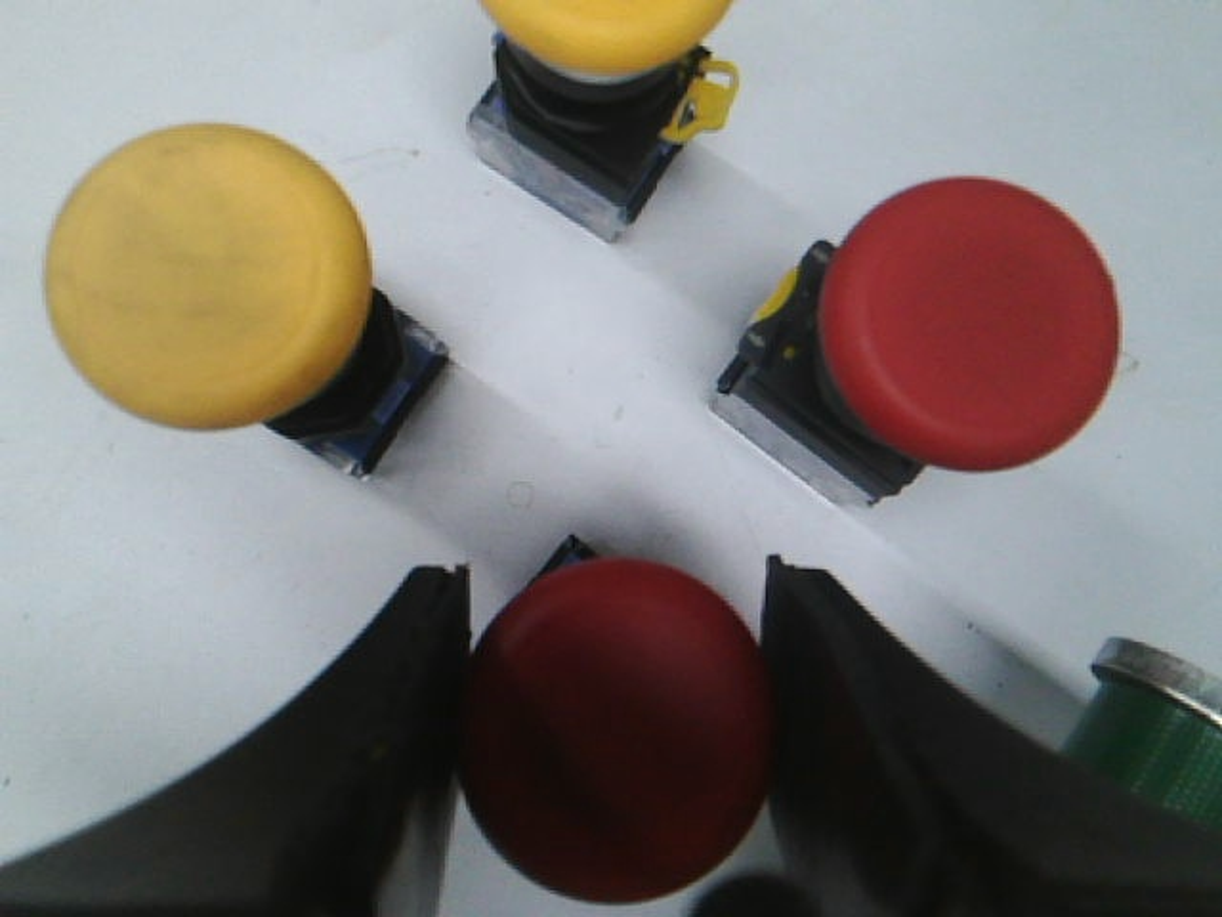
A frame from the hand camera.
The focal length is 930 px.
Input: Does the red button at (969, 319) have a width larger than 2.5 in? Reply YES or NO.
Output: NO
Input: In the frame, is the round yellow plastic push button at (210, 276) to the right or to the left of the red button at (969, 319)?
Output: left
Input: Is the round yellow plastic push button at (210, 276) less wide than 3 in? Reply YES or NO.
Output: YES
